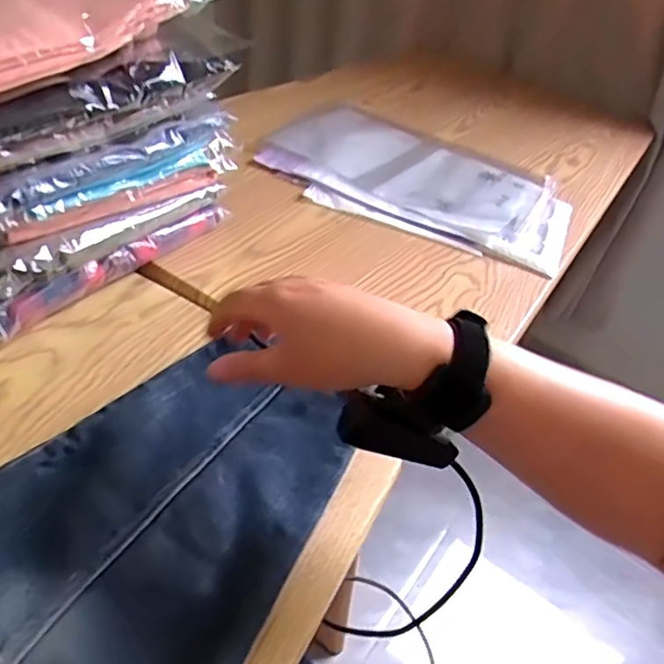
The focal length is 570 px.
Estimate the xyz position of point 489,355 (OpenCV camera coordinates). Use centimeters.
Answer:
(8.3, 1.2, 30.0)

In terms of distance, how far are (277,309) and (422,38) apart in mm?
1510

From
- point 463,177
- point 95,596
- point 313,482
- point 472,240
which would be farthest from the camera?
point 463,177

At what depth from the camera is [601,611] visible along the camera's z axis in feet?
4.08

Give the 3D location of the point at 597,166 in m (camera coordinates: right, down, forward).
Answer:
(0.425, -0.265, 0.911)

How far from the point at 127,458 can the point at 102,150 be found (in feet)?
0.80

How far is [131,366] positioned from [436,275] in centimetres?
34.5

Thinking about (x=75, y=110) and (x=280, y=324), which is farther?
(x=75, y=110)

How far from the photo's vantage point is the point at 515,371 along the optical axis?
0.30 meters

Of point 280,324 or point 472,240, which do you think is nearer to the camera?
point 280,324

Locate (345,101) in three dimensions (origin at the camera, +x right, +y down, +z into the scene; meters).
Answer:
(0.025, -0.429, 1.061)

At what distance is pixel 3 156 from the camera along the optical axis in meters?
0.39

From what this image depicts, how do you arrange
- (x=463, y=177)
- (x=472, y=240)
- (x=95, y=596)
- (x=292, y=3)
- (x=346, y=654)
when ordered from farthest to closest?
(x=292, y=3) → (x=346, y=654) → (x=463, y=177) → (x=472, y=240) → (x=95, y=596)

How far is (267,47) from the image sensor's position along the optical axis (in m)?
1.64

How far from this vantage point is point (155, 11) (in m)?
0.45

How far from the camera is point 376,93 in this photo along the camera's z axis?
3.484 ft

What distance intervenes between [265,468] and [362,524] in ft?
0.26

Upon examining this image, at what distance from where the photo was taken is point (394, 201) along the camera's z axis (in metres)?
0.74

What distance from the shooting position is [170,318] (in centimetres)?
51.1

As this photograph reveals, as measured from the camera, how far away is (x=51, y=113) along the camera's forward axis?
40.6 centimetres

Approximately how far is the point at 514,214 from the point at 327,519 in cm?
52.1

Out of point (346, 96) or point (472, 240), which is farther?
point (346, 96)

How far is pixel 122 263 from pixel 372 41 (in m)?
1.21
